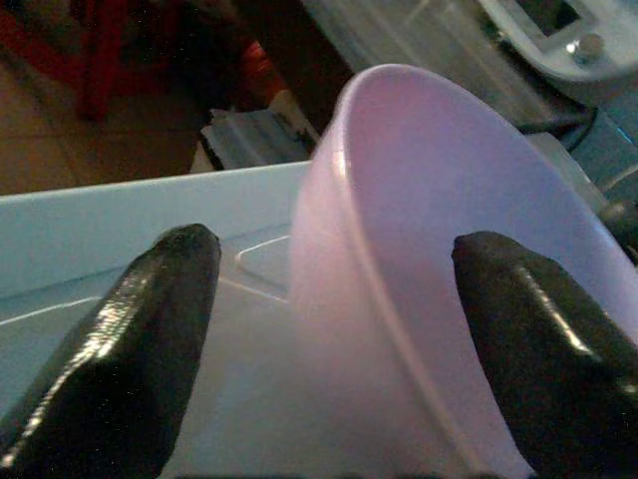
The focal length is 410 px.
How far is the spot at pixel x=357, y=36 from where the picture was taken (cm)? Just the number. -> 28.9
How far is the spot at pixel x=599, y=38 from where the picture was taken (cm)? Just the number. -> 51.3
How far is the spot at pixel x=11, y=138 from where the picture was taken (cm)? Just the number. -> 85.6
How far is the spot at pixel x=334, y=213 from where the picture was taken (cm)? Just the number. -> 9.0
How far is the spot at pixel x=550, y=410 from where the picture was taken (cm)? Just the number. -> 6.3
How far is the spot at pixel x=511, y=140 from where the picture was taken (cm)? Just the number. -> 18.3
Give the depth of the spot at pixel x=533, y=255 relative to the camera. Answer in cm. Just the number. -> 7.7
Length of the straight line joining the spot at pixel x=11, y=138 and the spot at pixel x=334, y=213 (cm)? Just the number. -> 103.7
